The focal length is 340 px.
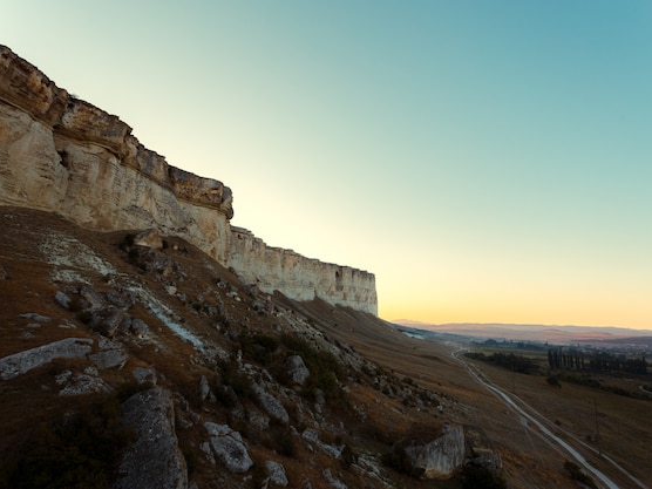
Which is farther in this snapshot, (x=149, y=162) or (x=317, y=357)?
(x=149, y=162)

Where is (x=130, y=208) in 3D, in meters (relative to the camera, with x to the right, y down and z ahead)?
(-19.68, -3.65, 34.29)

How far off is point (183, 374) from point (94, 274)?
35.9ft

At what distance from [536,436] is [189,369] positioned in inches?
1420

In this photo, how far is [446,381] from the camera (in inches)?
2085

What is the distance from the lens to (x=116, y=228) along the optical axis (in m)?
32.1

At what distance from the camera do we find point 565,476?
2576 centimetres

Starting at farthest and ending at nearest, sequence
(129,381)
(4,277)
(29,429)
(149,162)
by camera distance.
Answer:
1. (149,162)
2. (4,277)
3. (129,381)
4. (29,429)

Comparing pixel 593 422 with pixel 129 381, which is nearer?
pixel 129 381

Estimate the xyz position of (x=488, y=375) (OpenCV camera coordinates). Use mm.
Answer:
(36778, 29788, 76562)

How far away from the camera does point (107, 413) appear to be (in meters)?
10.6

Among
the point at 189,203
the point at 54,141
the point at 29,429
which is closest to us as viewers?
the point at 29,429

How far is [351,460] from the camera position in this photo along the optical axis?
16.8 metres

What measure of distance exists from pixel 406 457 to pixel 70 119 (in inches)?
1423

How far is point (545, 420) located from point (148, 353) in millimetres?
48826

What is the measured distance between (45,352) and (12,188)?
17773 millimetres

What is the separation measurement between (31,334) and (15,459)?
22.1 ft

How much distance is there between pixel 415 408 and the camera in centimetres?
3155

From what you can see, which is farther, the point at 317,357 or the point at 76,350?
the point at 317,357

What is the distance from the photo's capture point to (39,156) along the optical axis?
2574cm

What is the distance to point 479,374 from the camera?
250 feet

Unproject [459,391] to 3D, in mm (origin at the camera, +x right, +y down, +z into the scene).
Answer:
(18831, 20773, 47870)

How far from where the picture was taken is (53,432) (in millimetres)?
9612
